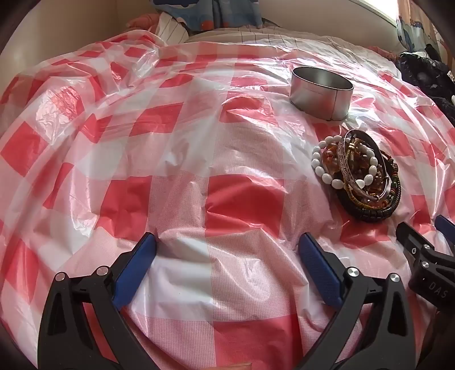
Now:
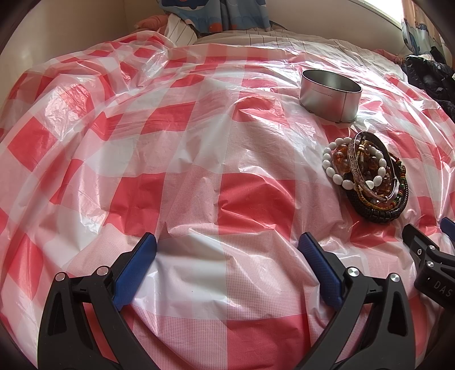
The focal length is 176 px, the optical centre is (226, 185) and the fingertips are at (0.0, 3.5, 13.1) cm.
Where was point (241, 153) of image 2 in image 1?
[228, 155]
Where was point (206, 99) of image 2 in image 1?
[194, 100]
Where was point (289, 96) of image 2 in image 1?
[279, 94]
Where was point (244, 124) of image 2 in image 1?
[231, 125]
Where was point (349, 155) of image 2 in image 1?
[338, 154]
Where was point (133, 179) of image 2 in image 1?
[122, 182]
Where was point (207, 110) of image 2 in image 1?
[195, 112]
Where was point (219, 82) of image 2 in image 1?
[207, 81]
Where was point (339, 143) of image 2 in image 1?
[328, 142]
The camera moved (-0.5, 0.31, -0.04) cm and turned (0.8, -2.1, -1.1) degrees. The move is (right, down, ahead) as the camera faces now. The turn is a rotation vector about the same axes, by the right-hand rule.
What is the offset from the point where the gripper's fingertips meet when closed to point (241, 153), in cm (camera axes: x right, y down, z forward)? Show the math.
Same point in image 1: (228, 155)
Lens distortion: small
Corrected for the turn = (228, 155) rotated by (-0.8, 2.1, 1.1) degrees = (235, 158)
Shift in x = 235 - 241 = -6 px, too small to triangulate
Estimated depth ≈ 14.6 cm
Right of the camera = (x - centre x) · depth / focal length = (241 - 226) · 14.6 / 176 = 1.2 cm
Down from the camera = (y - centre y) · depth / focal length = (153 - 185) · 14.6 / 176 = -2.7 cm
From the fingertips = (right, down, depth) - fingertips = (1.2, -2.7, 14.6) - (0.0, 3.5, 13.1) = (1.2, -6.2, 1.5) cm
Would the fingertips close on that exact spot? no
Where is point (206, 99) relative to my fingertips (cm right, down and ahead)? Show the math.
Same point in image 1: (194, 100)
Lens distortion: small
Corrected for the turn = (194, 100) rotated by (-0.8, 2.1, 1.1) degrees = (202, 103)
Shift in x = 202 - 206 = -4 px, too small to triangulate
Estimated depth ≈ 18.6 cm
Right of the camera ≈ -2.3 cm
Down from the camera ≈ -10.0 cm
From the fingertips = (right, down, depth) - fingertips = (-2.3, -10.0, 18.6) - (0.0, 3.5, 13.1) = (-2.3, -13.5, 5.5) cm
Would the fingertips close on that exact spot? no
